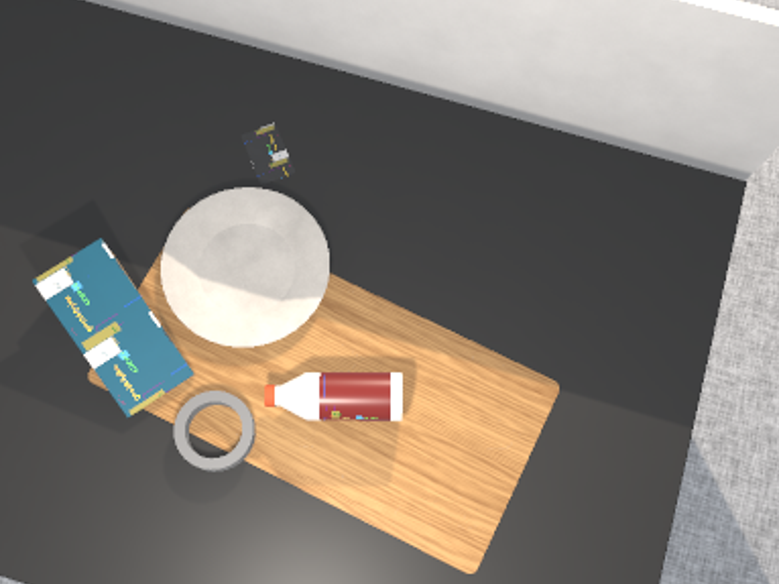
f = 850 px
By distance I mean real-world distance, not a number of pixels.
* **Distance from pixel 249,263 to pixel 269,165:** 15.4 centimetres
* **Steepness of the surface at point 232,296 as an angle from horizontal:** 0 deg
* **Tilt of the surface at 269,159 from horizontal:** 0 deg
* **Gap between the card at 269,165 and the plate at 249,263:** 2.1 centimetres
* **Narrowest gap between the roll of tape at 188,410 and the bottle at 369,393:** 2.3 centimetres
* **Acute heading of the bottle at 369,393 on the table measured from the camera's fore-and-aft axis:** 87 deg
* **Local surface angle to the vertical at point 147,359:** 72 deg
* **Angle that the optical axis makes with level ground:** 71 deg
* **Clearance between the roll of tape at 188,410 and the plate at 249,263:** 6.5 centimetres
